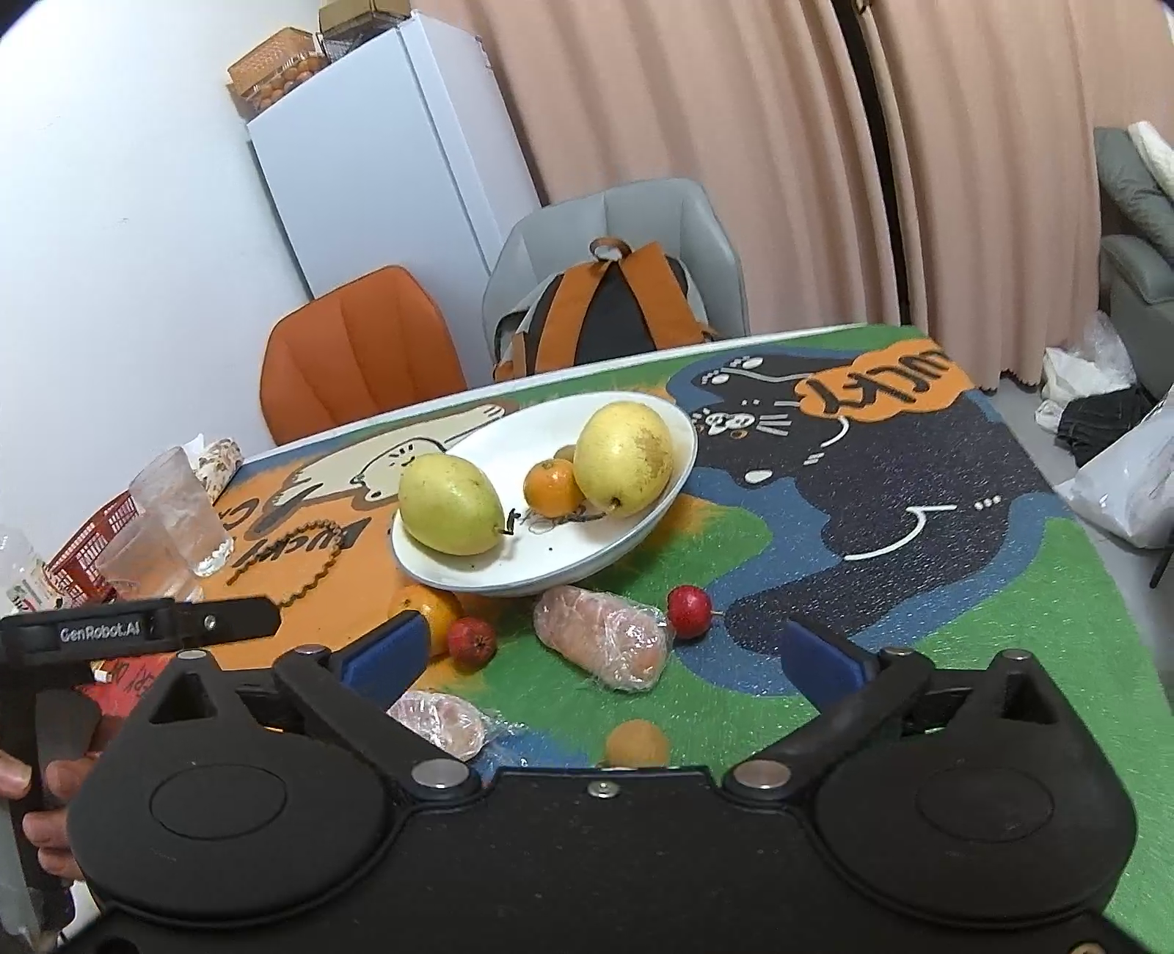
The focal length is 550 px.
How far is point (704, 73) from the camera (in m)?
1.16
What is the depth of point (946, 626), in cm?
20.9
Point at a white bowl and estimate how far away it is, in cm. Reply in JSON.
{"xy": [499, 442], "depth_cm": 42.4}
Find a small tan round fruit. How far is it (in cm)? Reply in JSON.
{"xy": [633, 743], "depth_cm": 19.5}
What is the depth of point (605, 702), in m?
0.24
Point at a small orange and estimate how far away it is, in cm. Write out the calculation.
Location: (552, 492)
Edges: (541, 461), (561, 516)
Size in pixels = √((561 - 541)² + (516 - 461)²) = 59 px
Physical size ≈ 3.7 cm
Depth = focal length × physical size / size in pixels = 550 × 3.7 / 59 = 34.5 cm
